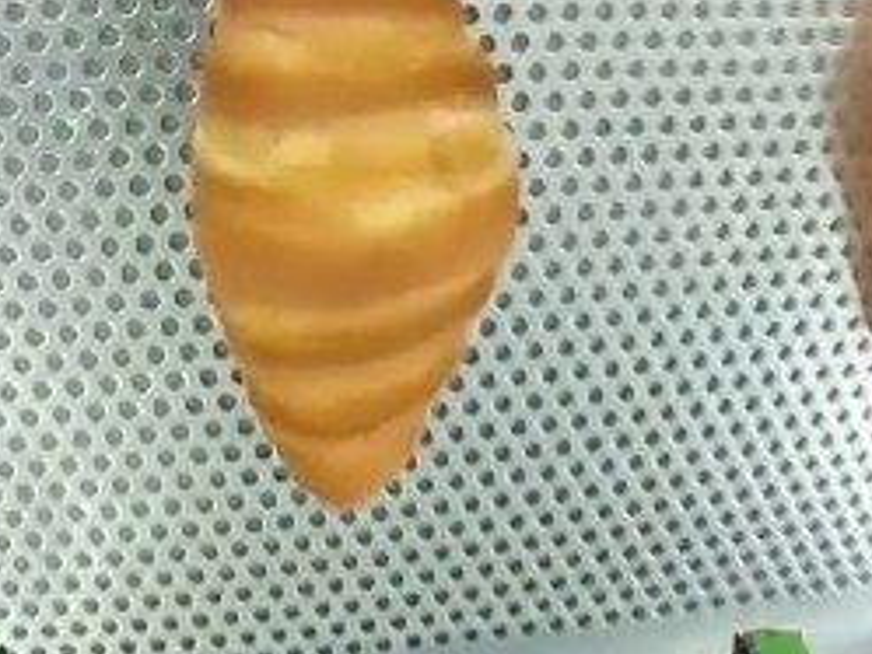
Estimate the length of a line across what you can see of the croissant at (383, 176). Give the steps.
Real span ≈ 6.6 cm
Edges: (194, 176), (516, 176)
Apparent span = 516 - 194 = 322 px
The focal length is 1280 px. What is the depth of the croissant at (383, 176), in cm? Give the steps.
Distance = focal length · real span / apparent span = 1280 · 6.6 / 322 = 26.2 cm
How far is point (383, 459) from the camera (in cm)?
28.8
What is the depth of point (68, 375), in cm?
30.0
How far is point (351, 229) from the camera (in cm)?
24.7
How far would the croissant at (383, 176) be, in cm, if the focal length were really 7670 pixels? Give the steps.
Distance = focal length · real span / apparent span = 7670 · 6.6 / 322 = 157.2 cm
